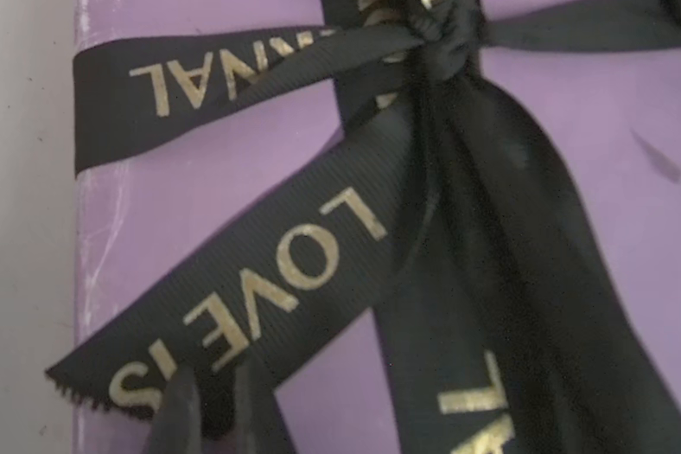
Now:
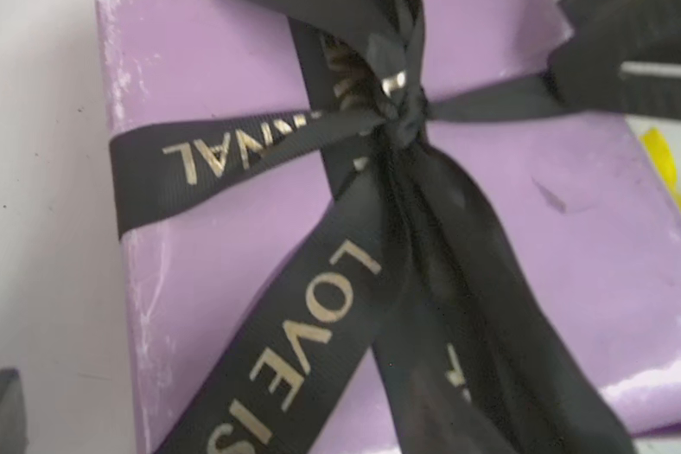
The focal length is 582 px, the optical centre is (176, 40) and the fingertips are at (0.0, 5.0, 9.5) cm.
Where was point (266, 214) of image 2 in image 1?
[255, 158]
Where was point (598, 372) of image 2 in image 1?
out of view
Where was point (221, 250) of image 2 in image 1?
[192, 201]
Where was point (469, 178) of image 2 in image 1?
[537, 126]
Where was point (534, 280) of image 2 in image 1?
[621, 274]
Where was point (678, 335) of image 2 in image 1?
out of view
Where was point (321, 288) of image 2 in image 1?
[299, 242]
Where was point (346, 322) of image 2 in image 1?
[325, 292]
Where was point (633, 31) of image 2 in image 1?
out of view
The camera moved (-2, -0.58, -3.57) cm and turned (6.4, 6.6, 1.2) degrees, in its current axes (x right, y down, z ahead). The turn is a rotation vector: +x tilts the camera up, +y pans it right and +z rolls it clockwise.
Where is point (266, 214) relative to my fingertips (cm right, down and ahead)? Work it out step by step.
Match in image 1: (255, 158)
Lens distortion: small
With the camera's turn undone = (255, 158) rotated by (-6.4, -6.6, -1.2) degrees = (192, 225)
Parallax in x = 192 − 266 = -74 px
Pixels from centre = 192 − 176 = 16 px
Depth = (focal length × move right − pixels from centre × move ahead) ÷ parallax = (582 × (-2) − 16 × (-3.57)) ÷ (-74) = (-1164 − (-57.12)) ÷ (-74) = -1106.88 ÷ (-74) = 15.0 cm
Right of the camera ≈ 2.3 cm
Down from the camera ≈ 4.1 cm
Offset = (right, down, depth) − fingertips = (2.3, 4.1, 15.0) − (0.0, 5.0, 9.5) = (2.3, -0.9, 5.5) cm
Is that point where the fingertips would close? no
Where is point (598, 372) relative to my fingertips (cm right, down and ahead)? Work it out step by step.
Match in image 1: out of view, so can't triangulate
Depth by eye ≈ 12.1 cm
Right of the camera ≈ 8.8 cm
Down from the camera ≈ 6.4 cm
Offset = (right, down, depth) − fingertips = (8.8, 6.4, 12.1) − (0.0, 5.0, 9.5) = (8.8, 1.4, 2.6) cm
Is that point where the fingertips would close? no
